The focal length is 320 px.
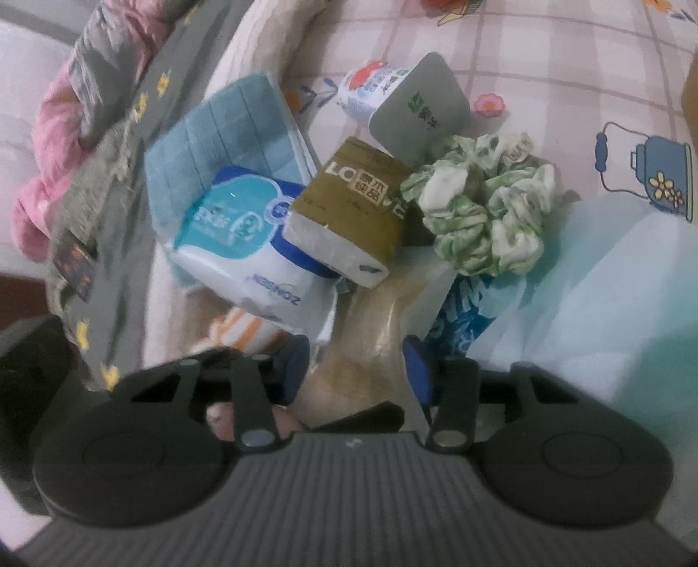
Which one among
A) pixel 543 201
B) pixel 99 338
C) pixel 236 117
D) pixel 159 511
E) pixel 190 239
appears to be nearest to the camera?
pixel 159 511

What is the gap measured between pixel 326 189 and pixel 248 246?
55mm

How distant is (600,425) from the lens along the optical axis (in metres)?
0.05

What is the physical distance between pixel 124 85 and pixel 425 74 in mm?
825

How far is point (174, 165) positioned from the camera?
226 millimetres

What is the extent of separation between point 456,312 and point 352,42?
0.25m

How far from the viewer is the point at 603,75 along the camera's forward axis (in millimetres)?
138

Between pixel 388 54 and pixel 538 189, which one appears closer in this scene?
pixel 538 189

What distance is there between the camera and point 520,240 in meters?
0.13

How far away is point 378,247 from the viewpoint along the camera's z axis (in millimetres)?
150

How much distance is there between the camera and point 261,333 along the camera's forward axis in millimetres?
201

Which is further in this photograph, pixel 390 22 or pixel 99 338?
pixel 99 338

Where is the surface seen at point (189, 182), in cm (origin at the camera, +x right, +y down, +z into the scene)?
(-12.9, -6.6, 22.5)

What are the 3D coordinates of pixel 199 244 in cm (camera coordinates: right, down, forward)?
(-9.2, -1.4, 17.8)

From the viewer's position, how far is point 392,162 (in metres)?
0.17

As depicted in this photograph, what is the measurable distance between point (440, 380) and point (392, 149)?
0.447 ft

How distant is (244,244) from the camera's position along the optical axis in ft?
0.56

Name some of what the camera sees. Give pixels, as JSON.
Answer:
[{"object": "clear beige bag", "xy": [384, 323]}]
